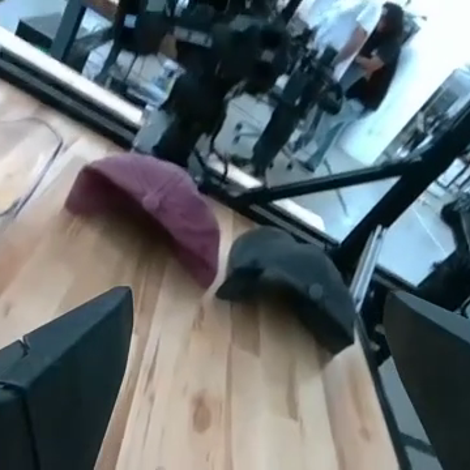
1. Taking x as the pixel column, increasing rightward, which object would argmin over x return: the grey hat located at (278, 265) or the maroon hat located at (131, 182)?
the maroon hat
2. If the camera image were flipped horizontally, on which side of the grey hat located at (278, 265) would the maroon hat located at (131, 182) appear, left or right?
right
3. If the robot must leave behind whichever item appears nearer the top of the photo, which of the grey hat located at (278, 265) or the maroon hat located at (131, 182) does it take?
the grey hat
